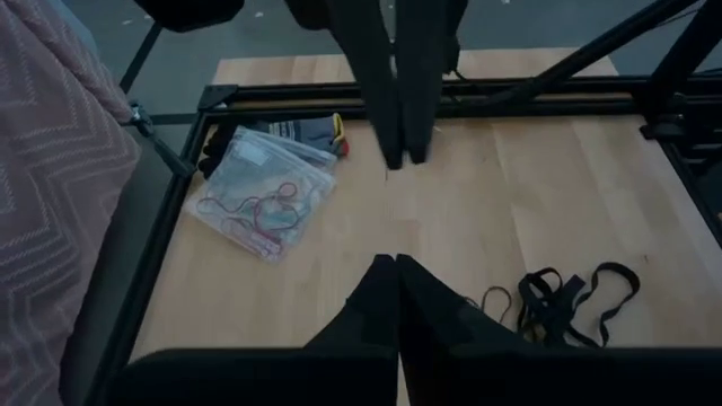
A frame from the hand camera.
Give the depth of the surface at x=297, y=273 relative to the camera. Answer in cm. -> 46.4 cm.
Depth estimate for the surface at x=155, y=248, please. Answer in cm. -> 48.2 cm.
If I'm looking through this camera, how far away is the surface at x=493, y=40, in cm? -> 196.7 cm.
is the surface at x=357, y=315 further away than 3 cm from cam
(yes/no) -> Yes.
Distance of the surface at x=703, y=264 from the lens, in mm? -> 443 mm.
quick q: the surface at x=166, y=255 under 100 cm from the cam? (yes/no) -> Yes.
